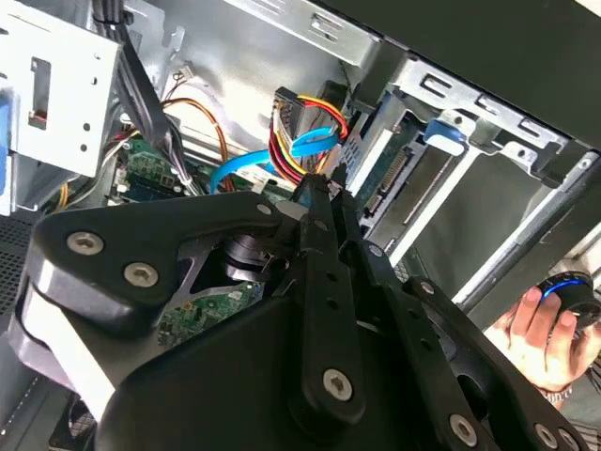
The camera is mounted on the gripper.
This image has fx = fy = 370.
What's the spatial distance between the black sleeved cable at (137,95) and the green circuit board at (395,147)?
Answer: 12.7 cm
